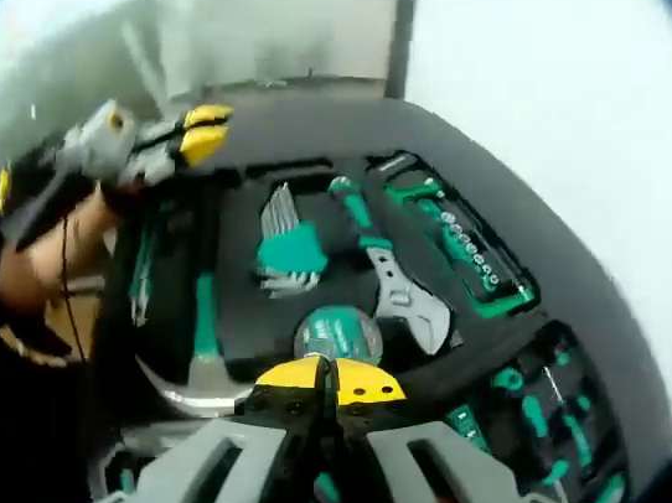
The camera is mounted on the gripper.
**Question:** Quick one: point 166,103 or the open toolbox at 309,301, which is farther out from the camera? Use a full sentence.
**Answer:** Of the open toolbox at 309,301 and point 166,103, the one farther from the camera is point 166,103.

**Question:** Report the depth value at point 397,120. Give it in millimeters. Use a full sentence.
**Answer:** Seen from the camera, point 397,120 lies at a depth of 532 millimeters.

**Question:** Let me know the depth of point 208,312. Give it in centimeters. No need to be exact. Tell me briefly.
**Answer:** Point 208,312 appears at a camera distance of 17 centimeters.

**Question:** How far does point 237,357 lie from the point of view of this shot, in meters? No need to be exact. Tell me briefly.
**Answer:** Along the camera's viewing axis, point 237,357 is 0.15 meters out.

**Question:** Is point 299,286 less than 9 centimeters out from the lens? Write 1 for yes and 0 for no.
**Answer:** 0

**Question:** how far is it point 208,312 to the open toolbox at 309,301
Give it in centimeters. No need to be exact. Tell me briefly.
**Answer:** Point 208,312 and the open toolbox at 309,301 are 7 centimeters apart.

